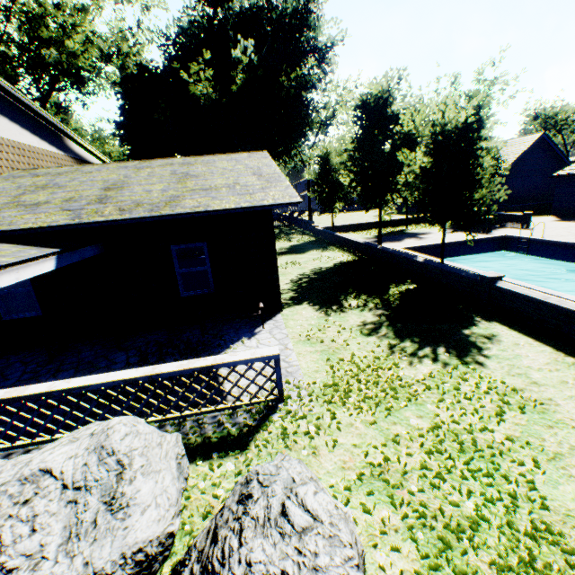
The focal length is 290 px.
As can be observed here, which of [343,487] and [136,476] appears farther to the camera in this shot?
[343,487]

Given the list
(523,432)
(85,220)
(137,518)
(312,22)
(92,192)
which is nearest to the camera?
(137,518)

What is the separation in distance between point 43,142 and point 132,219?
12401 mm

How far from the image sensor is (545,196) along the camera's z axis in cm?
3231

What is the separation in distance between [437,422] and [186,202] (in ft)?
23.6

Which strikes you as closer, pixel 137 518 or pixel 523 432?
pixel 137 518

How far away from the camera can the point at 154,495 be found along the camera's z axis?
2727 millimetres

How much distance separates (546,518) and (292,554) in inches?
112

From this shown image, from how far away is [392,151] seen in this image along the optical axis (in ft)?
48.0

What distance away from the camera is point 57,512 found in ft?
8.03

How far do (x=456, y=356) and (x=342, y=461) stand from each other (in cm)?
375

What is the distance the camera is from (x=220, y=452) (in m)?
4.36

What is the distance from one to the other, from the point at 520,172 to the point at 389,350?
119 feet

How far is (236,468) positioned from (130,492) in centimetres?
175

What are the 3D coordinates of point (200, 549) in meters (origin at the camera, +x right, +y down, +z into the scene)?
(-0.91, 2.73, 3.00)

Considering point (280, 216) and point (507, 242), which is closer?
point (507, 242)

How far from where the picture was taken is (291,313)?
943 centimetres

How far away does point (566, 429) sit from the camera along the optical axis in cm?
418

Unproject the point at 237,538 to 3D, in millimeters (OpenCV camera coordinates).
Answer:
(-475, 2390, 2736)

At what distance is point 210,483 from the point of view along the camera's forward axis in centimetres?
388

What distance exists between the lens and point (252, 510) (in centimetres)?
303

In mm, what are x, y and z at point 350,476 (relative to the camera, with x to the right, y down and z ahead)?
(836, 2498, 3797)

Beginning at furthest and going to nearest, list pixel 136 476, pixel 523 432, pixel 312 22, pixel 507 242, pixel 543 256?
1. pixel 312 22
2. pixel 507 242
3. pixel 543 256
4. pixel 523 432
5. pixel 136 476
